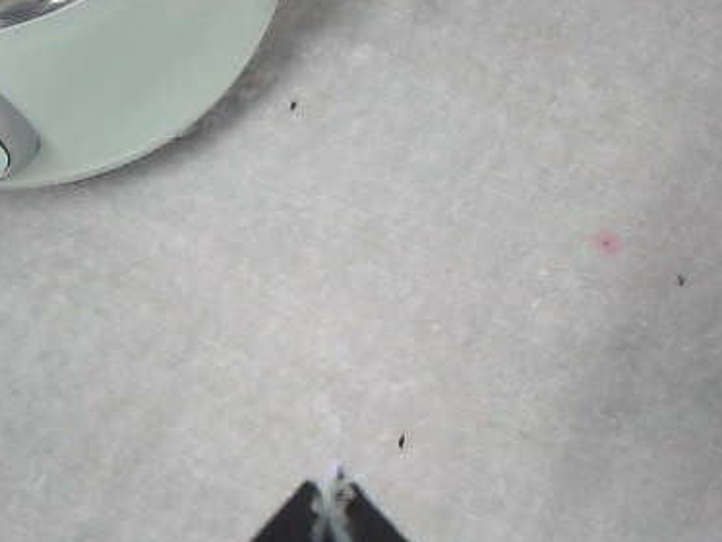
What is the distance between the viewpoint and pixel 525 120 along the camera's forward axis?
42.8cm

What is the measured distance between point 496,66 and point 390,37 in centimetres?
5.4

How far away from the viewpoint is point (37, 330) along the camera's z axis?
1.255 ft

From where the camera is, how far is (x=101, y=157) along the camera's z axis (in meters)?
0.362

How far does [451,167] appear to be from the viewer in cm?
41.8

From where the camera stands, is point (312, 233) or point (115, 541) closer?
point (115, 541)

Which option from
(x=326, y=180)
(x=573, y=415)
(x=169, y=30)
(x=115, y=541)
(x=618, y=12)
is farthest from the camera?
(x=618, y=12)

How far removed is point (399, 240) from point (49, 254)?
0.159 meters

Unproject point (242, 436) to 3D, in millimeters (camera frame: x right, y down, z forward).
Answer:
(-52, 72, 375)

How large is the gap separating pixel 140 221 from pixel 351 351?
11.4 centimetres

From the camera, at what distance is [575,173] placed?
0.421 m

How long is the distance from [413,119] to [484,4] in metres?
0.072

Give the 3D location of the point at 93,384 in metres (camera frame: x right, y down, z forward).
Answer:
(-0.117, 0.050, 0.377)

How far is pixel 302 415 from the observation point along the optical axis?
0.380 meters

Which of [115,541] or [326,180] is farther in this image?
[326,180]

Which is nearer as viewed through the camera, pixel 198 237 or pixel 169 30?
pixel 169 30

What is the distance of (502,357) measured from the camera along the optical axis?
39.3 cm

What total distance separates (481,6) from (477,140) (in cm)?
7.1

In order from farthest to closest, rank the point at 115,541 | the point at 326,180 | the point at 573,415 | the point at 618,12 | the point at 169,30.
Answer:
the point at 618,12 > the point at 326,180 > the point at 573,415 > the point at 115,541 > the point at 169,30

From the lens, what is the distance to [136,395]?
1.237ft

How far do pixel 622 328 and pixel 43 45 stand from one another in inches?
10.55

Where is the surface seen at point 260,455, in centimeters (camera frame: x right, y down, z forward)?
(-4.4, 8.0, 37.3)

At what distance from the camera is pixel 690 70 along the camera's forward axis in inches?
17.35
